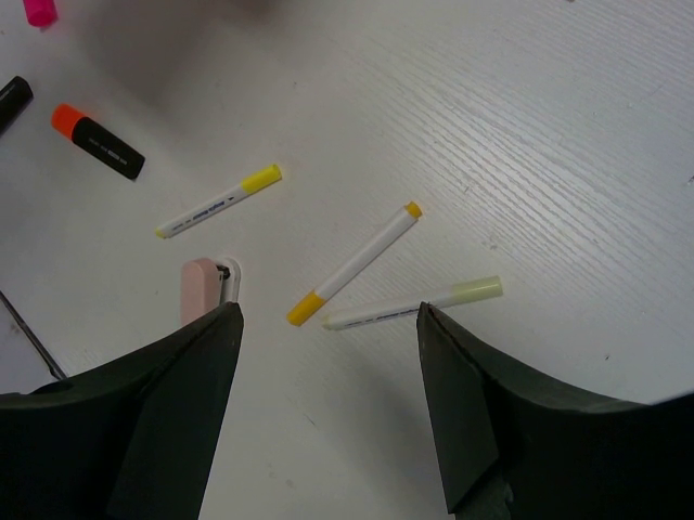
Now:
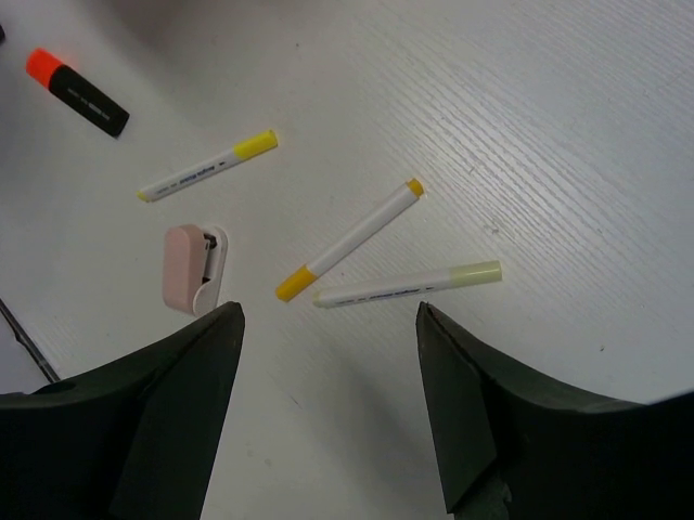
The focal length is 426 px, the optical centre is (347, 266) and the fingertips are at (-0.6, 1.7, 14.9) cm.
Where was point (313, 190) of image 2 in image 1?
[318, 218]
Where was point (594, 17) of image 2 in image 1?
[573, 37]
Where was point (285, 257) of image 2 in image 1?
[295, 284]
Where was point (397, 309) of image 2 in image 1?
[404, 328]
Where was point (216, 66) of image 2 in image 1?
[220, 109]
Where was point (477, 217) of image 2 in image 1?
[475, 234]
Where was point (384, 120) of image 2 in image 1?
[381, 148]
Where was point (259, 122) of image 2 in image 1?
[263, 158]
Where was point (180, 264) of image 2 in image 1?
[196, 295]
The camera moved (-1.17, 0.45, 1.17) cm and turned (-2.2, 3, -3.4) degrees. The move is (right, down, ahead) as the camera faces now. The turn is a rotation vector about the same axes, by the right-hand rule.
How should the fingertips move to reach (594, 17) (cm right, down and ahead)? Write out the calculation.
In image 1: (573, 37)
Lens distortion: small
With the camera's turn undone = (573, 37) rotated by (2.2, -3, 3.4) degrees = (563, 35)
Disparity in x = 563 - 594 = -31 px
Pixels from centre = 563 - 347 = 216 px
Depth = (focal length · move right - pixels from centre · move ahead) / disparity = (426 · (-1.17) - 216 · 1.17) / (-31) = (-498.42 - 252.72) / (-31) = -751.14 / (-31) = 24.2 cm
Right of the camera ≈ 14.3 cm
Down from the camera ≈ -14.3 cm
Offset = (right, down, depth) - fingertips = (14.3, -14.3, 24.2) - (-0.6, 1.7, 14.9) = (14.9, -16.0, 9.3) cm
Between the fingers? no
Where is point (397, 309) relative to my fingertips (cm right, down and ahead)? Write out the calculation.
In image 1: (404, 328)
Lens distortion: small
With the camera's turn undone = (404, 328) rotated by (2.2, -3, 3.4) degrees = (378, 314)
Disparity in x = 378 - 397 = -19 px
Pixels from centre = 378 - 347 = 31 px
Depth = (focal length · move right - pixels from centre · move ahead) / disparity = (426 · (-1.17) - 31 · 1.17) / (-19) = (-498.42 - 36.27) / (-19) = -534.69 / (-19) = 28.1 cm
Right of the camera = (x - centre x) · depth / focal length = (397 - 347) · 28.1 / 426 = 3.3 cm
Down from the camera = (y - centre y) · depth / focal length = (309 - 266) · 28.1 / 426 = 2.8 cm
Offset = (right, down, depth) - fingertips = (3.3, 2.8, 28.1) - (-0.6, 1.7, 14.9) = (3.9, 1.1, 13.2) cm
Between the fingers? no
